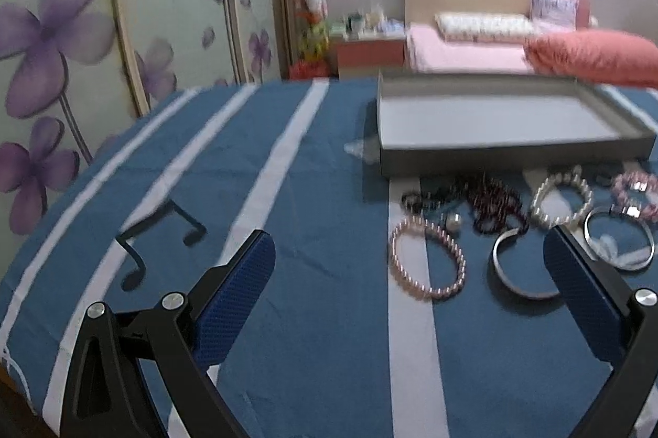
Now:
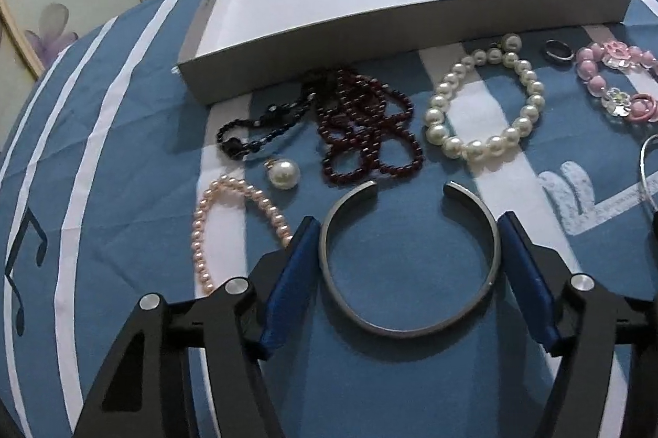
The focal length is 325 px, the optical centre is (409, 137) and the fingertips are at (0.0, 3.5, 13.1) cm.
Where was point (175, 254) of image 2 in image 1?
[372, 258]
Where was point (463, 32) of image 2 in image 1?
[549, 162]
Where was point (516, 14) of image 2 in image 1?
[581, 153]
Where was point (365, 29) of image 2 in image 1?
[494, 154]
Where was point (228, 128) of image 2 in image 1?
[409, 195]
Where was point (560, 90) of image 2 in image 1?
[602, 200]
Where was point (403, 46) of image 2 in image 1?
[513, 166]
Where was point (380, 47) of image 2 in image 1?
[499, 165]
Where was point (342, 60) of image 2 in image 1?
[477, 168]
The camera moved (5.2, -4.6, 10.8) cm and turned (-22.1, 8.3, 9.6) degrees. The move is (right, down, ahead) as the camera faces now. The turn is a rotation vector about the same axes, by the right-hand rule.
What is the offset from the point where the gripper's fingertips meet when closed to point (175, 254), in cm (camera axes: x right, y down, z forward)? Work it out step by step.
In image 1: (372, 258)
Lens distortion: too large to triangulate
Depth by eye ≈ 10.4 cm
Right of the camera ≈ -9.9 cm
Down from the camera ≈ 5.0 cm
From the fingertips = (right, down, depth) - fingertips = (-9.9, 5.0, 10.4) - (0.0, 3.5, 13.1) = (-9.9, 1.5, -2.7) cm
Between the fingers? no
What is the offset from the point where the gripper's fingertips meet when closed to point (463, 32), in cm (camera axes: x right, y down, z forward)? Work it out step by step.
In image 1: (549, 162)
Lens distortion: too large to triangulate
Depth by eye ≈ 17.1 cm
Right of the camera ≈ 3.0 cm
Down from the camera ≈ -5.8 cm
From the fingertips = (right, down, depth) - fingertips = (3.0, -5.8, 17.1) - (0.0, 3.5, 13.1) = (3.0, -9.3, 4.0) cm
Between the fingers? no
